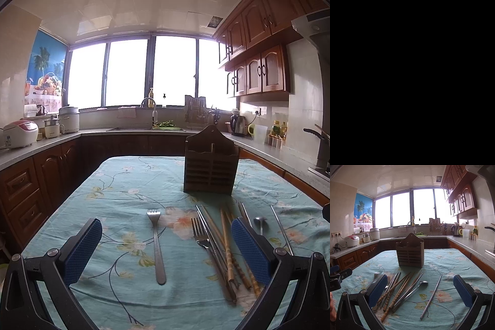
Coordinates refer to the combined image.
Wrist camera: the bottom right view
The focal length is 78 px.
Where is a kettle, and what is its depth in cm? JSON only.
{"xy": [455, 231], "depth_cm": 136.2}
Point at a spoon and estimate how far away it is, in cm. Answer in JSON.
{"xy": [417, 287], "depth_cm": 25.2}
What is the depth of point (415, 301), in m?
0.193
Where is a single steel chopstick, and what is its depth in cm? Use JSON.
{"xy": [432, 296], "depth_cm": 20.9}
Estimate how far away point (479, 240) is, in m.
0.709
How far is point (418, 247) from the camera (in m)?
0.369
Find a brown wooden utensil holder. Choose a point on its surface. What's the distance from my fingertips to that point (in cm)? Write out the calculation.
Where the fingertips would meet: at (420, 273), depth ~ 12.9 cm
Brown wooden utensil holder: at (410, 251), depth ~ 38.7 cm
Forward = object depth - fingertip depth = 38.7 - 12.9 = 25.8 cm
Right of the fingertips ~ -4.9 cm
Down from the fingertips ~ -3.7 cm
Straight-line distance = sqrt(forward**2 + right**2 + down**2) = sqrt(25.8**2 + (-4.9)**2 + (-3.7)**2) = 26.5 cm
